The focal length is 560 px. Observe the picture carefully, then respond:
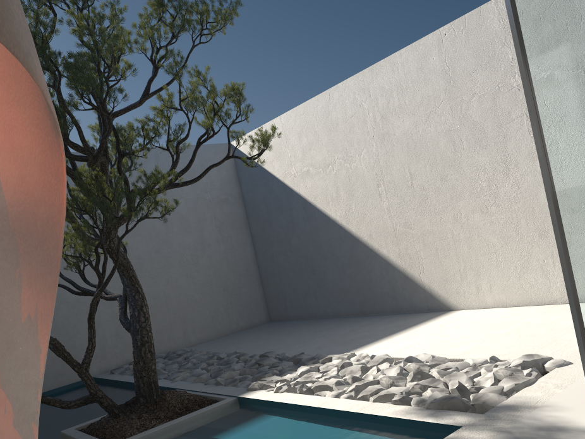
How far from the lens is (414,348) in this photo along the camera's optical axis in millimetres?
4382

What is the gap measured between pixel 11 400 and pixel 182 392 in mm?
4220

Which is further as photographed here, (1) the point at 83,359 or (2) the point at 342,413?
(1) the point at 83,359

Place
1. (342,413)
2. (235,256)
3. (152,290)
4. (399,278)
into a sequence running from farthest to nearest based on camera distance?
(235,256)
(152,290)
(399,278)
(342,413)

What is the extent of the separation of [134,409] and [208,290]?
3867 millimetres

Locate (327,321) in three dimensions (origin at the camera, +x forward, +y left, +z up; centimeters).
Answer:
(697, -44, -129)

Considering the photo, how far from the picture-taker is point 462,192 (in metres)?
5.52

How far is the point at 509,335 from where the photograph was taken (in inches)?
163

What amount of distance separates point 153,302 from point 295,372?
3473 mm

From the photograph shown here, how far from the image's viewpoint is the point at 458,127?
5.47 m

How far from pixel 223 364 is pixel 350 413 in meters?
2.58

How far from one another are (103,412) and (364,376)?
2434mm

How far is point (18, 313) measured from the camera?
12.8 inches

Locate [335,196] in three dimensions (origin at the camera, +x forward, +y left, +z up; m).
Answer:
(6.90, -0.53, 0.28)

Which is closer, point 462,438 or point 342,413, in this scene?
point 462,438

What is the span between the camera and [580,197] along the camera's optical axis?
7.87 feet

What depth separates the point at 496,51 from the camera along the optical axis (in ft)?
16.7

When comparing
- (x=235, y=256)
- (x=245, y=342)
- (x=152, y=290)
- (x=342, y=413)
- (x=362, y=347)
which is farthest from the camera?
(x=235, y=256)

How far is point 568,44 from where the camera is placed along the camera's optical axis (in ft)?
8.41

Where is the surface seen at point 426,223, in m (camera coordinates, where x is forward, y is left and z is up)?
(5.89, -1.42, -0.05)

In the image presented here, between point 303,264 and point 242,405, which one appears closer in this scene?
point 242,405

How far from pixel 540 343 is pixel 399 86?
3219mm

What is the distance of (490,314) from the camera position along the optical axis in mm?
5084
